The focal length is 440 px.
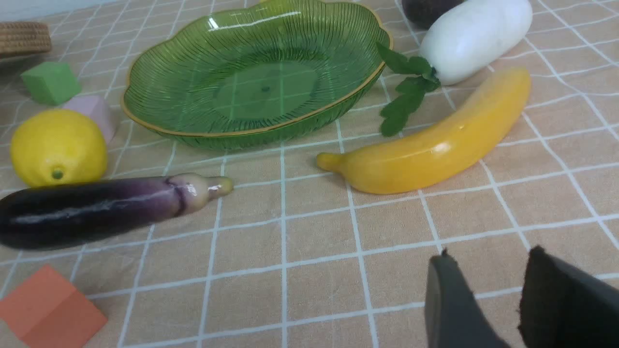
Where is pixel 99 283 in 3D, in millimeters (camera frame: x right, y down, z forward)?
(-142, 66, 286)

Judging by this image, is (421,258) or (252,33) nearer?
(421,258)

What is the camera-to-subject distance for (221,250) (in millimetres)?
291

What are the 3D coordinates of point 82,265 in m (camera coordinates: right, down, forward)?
(-0.162, 0.057, 0.301)

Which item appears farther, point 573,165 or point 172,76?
point 172,76

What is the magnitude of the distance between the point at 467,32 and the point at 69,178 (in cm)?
32.9

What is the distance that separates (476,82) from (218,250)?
262 millimetres

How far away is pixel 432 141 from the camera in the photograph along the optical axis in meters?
0.285

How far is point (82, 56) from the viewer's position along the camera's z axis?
56.3 centimetres

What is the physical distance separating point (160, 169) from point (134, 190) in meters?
0.063

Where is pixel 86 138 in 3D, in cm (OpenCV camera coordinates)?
(-17.5, -3.3, 33.3)

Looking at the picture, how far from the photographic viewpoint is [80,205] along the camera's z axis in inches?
11.70

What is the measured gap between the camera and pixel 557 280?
9.4 cm

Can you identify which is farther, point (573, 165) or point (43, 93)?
point (43, 93)

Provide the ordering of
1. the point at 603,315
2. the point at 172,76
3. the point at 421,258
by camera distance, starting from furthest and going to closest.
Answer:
the point at 172,76
the point at 421,258
the point at 603,315

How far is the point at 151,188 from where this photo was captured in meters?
0.305

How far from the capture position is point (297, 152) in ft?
1.160

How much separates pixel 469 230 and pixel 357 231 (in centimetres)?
7.0

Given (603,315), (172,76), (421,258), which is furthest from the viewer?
(172,76)

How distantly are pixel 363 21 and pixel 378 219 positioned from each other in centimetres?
23.0

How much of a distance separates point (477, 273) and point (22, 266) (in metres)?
0.303

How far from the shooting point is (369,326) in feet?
0.773

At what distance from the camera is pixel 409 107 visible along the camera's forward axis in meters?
0.363
